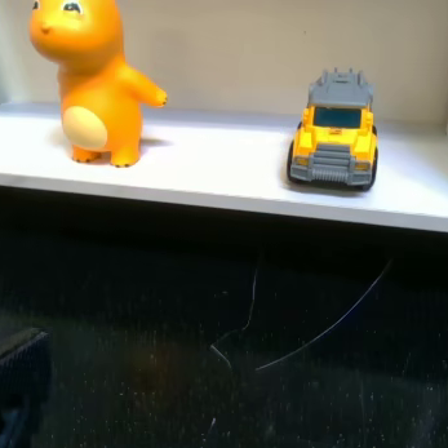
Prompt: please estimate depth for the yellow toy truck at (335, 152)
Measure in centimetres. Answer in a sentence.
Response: In camera coordinates, the yellow toy truck at (335, 152) has a depth of 28 cm.

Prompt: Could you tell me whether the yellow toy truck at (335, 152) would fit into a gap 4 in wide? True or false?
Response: true

